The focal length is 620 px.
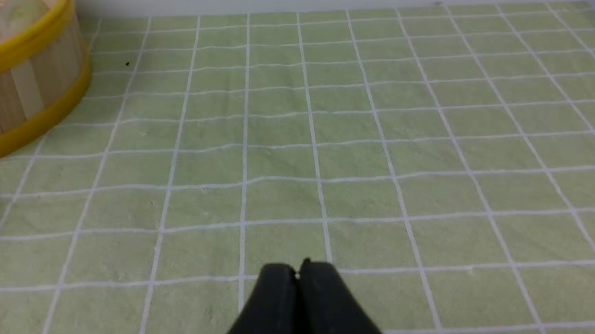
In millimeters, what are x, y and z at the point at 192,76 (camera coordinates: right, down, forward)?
(-85, -74, 504)

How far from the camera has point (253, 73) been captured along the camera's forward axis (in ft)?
1.652

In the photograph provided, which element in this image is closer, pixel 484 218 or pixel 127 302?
pixel 127 302

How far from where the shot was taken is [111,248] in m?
0.345

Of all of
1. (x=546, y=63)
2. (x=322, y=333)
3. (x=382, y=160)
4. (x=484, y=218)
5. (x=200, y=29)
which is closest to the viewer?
(x=322, y=333)

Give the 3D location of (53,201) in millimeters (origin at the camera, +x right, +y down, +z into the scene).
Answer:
(-149, 21, 378)

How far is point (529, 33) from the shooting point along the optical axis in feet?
1.812

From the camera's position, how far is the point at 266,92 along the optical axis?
18.91 inches

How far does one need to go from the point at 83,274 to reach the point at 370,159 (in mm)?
190

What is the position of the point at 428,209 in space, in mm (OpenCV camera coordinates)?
(76, 25, 367)

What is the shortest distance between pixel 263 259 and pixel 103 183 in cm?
12.5

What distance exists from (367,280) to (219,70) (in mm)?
255

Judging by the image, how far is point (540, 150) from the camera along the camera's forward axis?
1.347 ft

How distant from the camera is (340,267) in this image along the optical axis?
1.084ft

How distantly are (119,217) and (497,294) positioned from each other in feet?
0.696

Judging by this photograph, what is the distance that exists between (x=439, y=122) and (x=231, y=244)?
18.3cm

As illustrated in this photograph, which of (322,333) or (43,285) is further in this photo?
(43,285)

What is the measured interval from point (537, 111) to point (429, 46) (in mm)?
123

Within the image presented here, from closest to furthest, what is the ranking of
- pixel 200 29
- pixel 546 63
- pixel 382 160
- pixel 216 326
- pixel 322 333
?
1. pixel 322 333
2. pixel 216 326
3. pixel 382 160
4. pixel 546 63
5. pixel 200 29

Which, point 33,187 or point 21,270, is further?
point 33,187

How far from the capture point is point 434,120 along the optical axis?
44.3cm

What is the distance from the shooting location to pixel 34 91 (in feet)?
1.390

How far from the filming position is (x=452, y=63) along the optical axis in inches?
20.07
